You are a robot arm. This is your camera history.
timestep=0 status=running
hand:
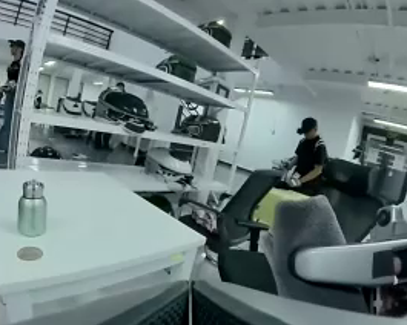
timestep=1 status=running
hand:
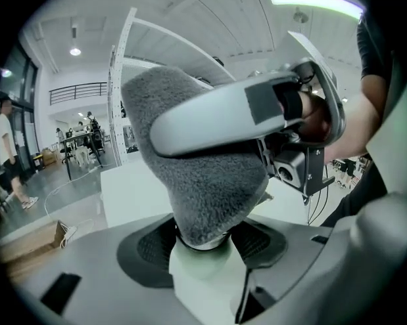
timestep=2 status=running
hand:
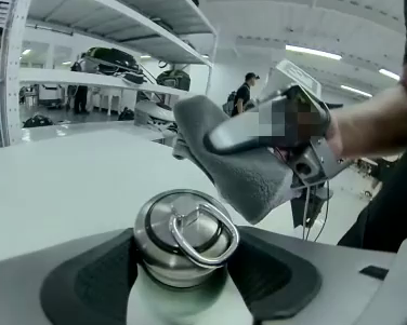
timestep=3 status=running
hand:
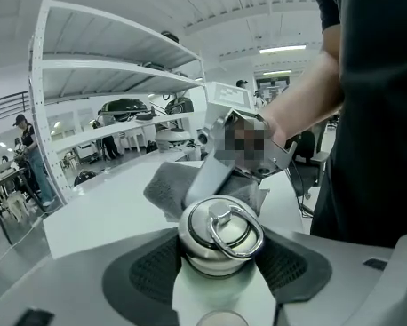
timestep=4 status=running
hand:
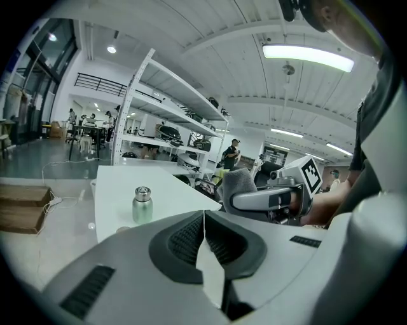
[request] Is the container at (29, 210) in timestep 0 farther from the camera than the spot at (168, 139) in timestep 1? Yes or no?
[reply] Yes.
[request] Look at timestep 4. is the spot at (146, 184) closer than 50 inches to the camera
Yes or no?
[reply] Yes.
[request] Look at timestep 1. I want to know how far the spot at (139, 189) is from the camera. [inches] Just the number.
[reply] 12.0
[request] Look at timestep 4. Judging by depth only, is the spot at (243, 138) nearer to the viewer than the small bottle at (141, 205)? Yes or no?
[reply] No.
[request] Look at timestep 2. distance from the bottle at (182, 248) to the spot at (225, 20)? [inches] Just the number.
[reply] 167.5
